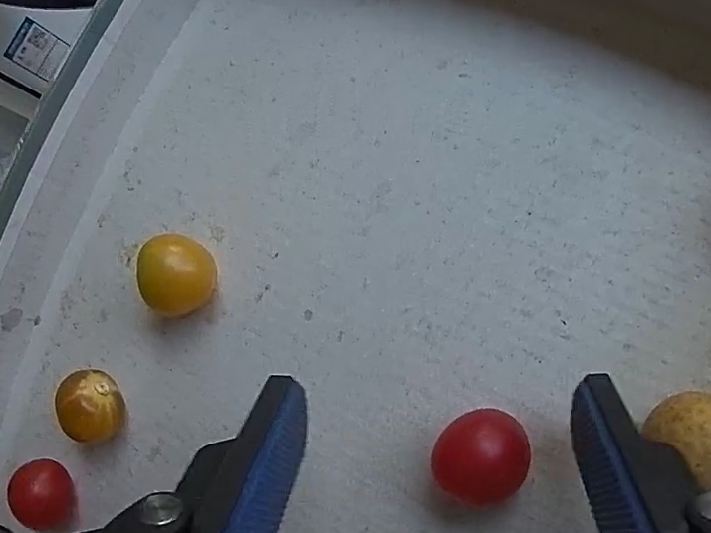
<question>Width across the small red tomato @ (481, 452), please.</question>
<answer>About 0.02 metres.</answer>
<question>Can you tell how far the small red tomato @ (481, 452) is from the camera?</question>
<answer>About 0.12 metres.</answer>
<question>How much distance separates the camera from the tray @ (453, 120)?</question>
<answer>About 0.16 metres.</answer>
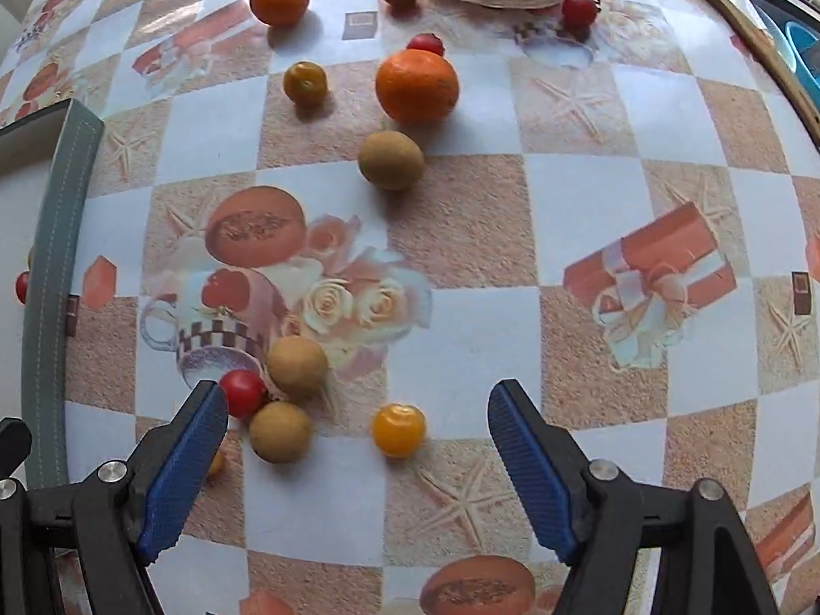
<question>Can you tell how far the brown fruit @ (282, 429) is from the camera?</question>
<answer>About 0.15 metres.</answer>
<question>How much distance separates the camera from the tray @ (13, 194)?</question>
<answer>About 0.24 metres.</answer>
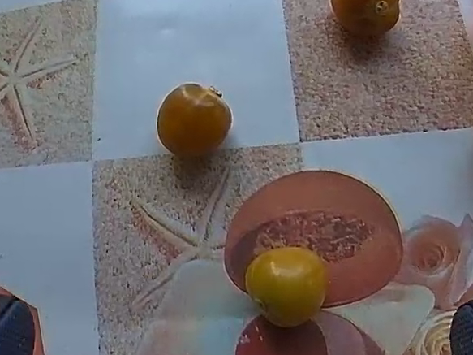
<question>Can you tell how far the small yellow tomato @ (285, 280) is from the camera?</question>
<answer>About 0.13 metres.</answer>
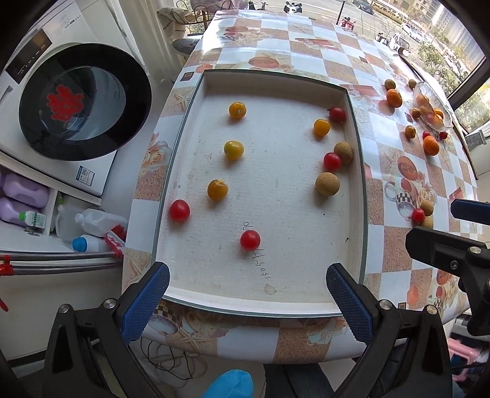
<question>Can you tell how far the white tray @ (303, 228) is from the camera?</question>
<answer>About 0.20 metres.</answer>
